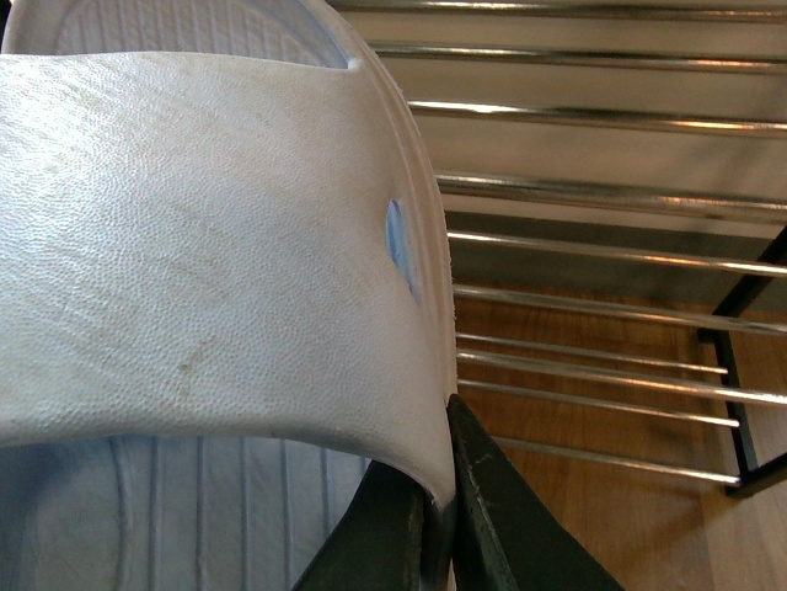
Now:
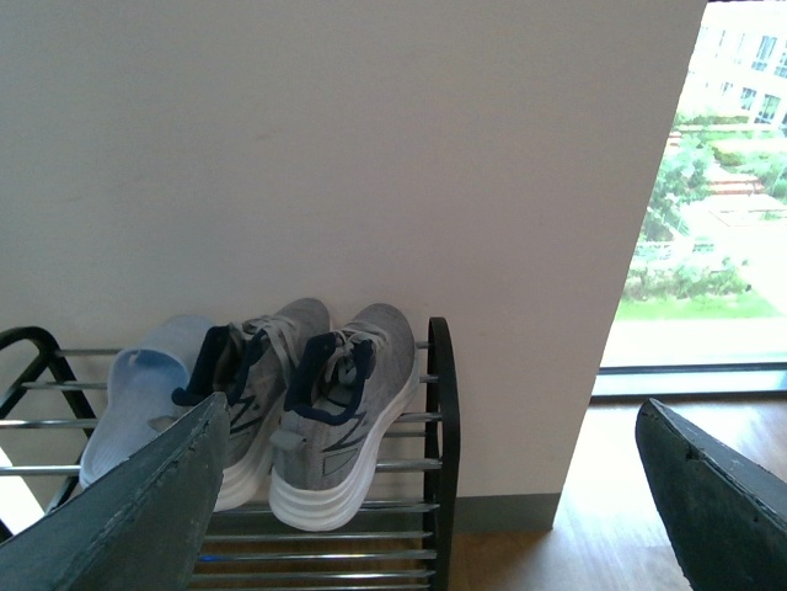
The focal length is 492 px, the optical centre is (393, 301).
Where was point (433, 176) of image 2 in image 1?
out of view
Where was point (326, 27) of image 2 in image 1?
out of view
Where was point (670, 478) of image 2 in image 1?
on the gripper
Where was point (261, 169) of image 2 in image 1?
out of view
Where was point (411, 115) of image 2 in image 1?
out of view
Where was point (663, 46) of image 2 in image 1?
out of view
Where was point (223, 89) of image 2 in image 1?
out of view
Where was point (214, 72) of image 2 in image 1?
out of view
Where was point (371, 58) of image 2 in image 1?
out of view
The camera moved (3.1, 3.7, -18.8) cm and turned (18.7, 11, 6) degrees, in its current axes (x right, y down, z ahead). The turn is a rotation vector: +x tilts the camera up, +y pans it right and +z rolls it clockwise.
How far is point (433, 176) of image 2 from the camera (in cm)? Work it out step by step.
In image 1: out of view, so can't triangulate
Estimated depth: about 54.1 cm
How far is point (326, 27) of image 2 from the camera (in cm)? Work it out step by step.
In image 1: out of view, so can't triangulate
Estimated depth: about 46.3 cm
